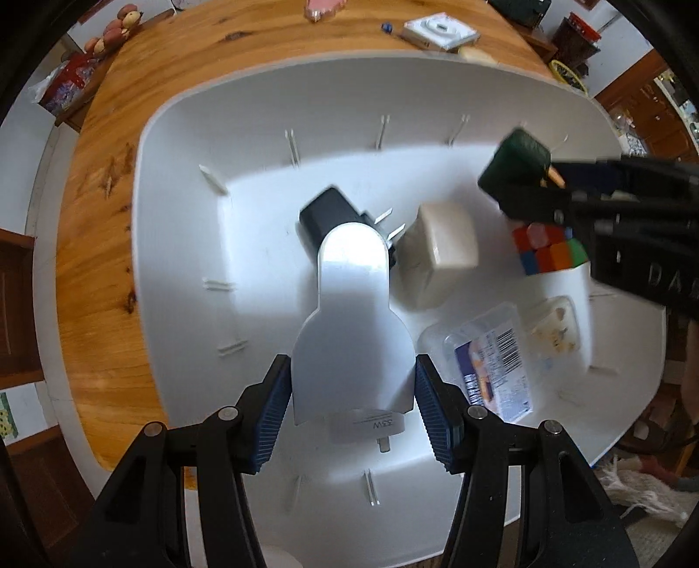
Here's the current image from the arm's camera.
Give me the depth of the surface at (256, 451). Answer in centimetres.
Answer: 6.4 centimetres.
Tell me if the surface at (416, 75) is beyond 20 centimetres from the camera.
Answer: No.
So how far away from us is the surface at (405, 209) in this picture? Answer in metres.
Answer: 0.166 metres.
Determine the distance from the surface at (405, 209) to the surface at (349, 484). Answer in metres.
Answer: 0.190 metres.
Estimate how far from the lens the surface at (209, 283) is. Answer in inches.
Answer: 5.2 inches.
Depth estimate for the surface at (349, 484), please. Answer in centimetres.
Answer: 15.0 centimetres.
